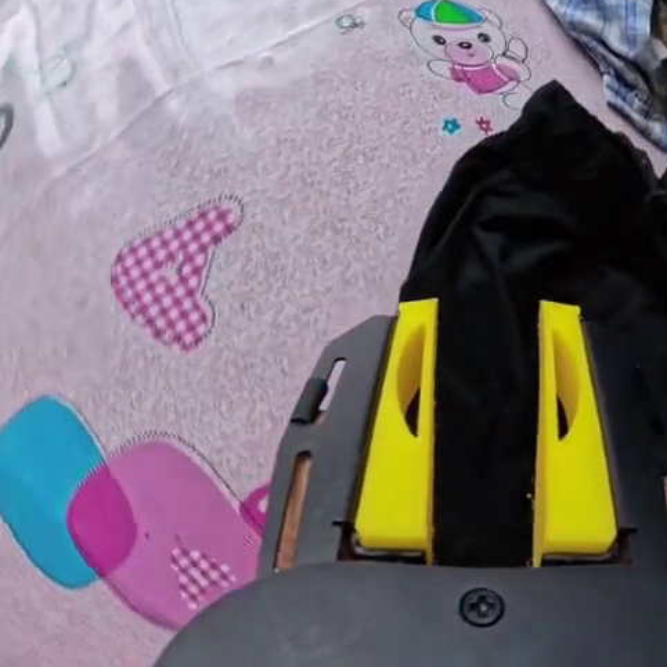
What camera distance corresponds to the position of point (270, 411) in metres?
0.288

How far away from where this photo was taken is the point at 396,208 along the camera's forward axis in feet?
0.974

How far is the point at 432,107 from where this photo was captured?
12.02 inches

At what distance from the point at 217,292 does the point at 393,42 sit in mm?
278

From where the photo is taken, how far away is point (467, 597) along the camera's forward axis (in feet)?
0.157

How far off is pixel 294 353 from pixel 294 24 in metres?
0.305

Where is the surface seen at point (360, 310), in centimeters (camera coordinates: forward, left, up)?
(29.0, -1.9, 1.7)

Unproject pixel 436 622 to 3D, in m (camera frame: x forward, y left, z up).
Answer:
(0.046, -0.011, -0.041)

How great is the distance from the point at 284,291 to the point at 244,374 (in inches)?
2.62

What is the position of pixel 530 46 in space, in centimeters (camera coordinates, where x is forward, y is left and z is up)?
(32.0, -19.3, 32.4)

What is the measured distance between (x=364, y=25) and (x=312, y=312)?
0.927ft

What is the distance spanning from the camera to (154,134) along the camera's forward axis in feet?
0.985

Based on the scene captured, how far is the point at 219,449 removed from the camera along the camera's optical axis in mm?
287

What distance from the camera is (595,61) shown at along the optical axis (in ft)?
1.056

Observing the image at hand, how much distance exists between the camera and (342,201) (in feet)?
0.975

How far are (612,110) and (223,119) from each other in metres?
0.413

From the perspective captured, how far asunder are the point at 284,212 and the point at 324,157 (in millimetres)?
56

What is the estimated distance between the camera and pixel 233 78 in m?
0.305
